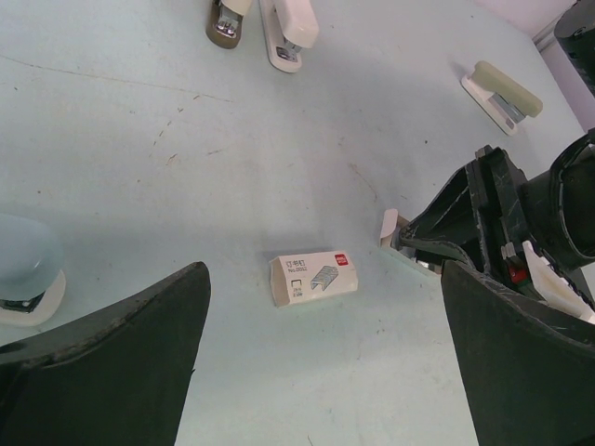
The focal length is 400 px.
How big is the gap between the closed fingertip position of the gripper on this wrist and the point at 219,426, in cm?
11.3

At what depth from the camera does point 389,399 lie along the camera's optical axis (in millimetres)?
258

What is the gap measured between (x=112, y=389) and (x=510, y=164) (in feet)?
0.760

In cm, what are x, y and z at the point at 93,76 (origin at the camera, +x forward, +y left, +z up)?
(26.3, 12.9, 9.3)

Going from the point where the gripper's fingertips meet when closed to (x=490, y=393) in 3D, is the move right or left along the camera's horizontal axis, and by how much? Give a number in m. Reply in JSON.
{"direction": "right", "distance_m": 0.041}

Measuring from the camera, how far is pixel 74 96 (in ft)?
0.822

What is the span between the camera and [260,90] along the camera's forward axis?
33.1 cm

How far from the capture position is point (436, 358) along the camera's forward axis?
0.958 ft

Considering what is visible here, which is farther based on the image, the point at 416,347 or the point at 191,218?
the point at 416,347

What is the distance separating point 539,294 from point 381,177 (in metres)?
0.194

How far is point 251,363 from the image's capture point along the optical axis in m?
0.227

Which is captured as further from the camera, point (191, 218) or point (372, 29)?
point (372, 29)

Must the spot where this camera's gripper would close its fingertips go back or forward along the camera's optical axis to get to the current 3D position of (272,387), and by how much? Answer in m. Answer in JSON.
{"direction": "forward", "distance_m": 0.077}

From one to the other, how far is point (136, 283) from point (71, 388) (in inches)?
5.99

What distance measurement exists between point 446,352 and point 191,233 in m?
0.208

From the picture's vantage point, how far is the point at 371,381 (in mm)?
257

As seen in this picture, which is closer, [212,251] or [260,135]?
[212,251]

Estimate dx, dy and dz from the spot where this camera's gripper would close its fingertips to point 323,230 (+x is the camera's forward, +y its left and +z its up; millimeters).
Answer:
(147, -9, 12)

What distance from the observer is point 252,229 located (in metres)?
0.268

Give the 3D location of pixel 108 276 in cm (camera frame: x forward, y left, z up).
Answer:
(21.3, 9.7, -2.8)

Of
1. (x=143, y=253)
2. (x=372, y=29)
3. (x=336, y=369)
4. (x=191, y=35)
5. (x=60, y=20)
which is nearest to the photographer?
(x=143, y=253)

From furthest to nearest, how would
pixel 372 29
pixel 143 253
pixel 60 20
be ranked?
1. pixel 372 29
2. pixel 60 20
3. pixel 143 253

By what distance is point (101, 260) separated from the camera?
21.5cm

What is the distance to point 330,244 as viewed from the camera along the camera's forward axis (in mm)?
293

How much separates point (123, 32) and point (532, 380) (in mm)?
320

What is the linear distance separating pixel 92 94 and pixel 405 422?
289mm

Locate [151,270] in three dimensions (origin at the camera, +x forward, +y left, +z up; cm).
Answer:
(22.5, 7.9, -2.6)
